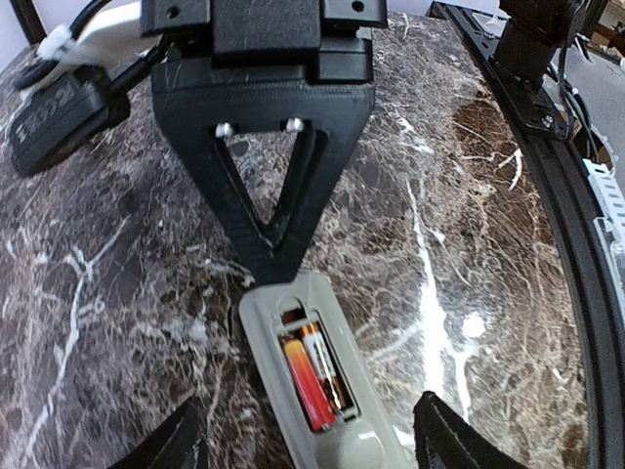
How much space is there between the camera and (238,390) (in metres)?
0.157

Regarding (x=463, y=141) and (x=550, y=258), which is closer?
(x=550, y=258)

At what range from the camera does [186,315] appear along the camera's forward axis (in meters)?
0.176

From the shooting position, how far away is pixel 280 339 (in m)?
0.152

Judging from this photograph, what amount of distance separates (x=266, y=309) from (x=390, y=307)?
7.0cm

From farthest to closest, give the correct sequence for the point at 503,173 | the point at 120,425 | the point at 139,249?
the point at 503,173, the point at 139,249, the point at 120,425

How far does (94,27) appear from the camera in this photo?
0.267ft

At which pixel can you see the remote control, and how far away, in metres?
(353, 445), 0.127 metres

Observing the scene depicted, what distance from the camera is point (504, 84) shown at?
0.930 feet

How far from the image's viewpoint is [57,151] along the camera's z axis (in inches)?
4.17

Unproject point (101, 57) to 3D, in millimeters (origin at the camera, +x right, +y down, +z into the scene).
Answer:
(-75, -66, 96)

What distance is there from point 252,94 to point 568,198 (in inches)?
10.86

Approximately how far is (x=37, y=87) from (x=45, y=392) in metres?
0.171

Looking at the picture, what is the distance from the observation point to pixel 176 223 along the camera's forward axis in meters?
0.206

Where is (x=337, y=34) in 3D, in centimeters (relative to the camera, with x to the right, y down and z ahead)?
(0.9, -5.7, 8.3)

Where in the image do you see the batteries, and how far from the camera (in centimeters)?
[312, 376], 14.2 centimeters

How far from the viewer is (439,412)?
0.075 metres

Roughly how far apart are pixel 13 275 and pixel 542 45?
50.5 centimetres

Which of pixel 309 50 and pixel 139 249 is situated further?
pixel 139 249
